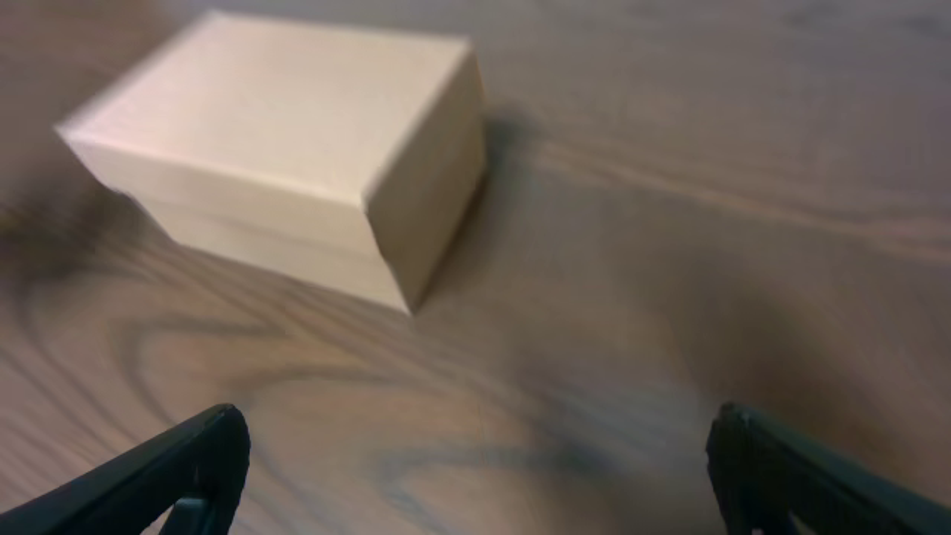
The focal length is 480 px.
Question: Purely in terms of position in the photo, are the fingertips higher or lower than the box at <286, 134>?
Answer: In the photo, the fingertips appear lower than the box at <286, 134>.

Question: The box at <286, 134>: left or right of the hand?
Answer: Should be left.

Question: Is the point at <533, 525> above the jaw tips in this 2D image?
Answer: No.

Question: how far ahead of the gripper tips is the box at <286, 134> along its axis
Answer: Approx. 17.2 centimetres.

